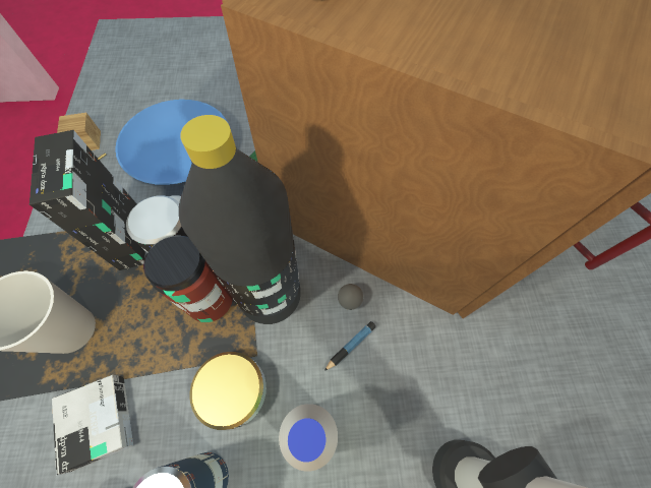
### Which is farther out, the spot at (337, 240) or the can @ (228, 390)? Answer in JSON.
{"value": "spot at (337, 240)"}

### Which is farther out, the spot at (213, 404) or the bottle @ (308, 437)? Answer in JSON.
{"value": "spot at (213, 404)"}

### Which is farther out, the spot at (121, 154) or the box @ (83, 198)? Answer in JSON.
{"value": "spot at (121, 154)"}

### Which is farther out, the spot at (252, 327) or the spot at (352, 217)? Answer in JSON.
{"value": "spot at (252, 327)"}

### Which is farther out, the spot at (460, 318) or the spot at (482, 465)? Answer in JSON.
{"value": "spot at (460, 318)"}

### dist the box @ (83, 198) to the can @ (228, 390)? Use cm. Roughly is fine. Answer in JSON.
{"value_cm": 26}

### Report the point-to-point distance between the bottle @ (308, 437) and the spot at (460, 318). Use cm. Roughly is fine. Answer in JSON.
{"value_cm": 29}

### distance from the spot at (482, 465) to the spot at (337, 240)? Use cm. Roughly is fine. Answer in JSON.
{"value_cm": 29}

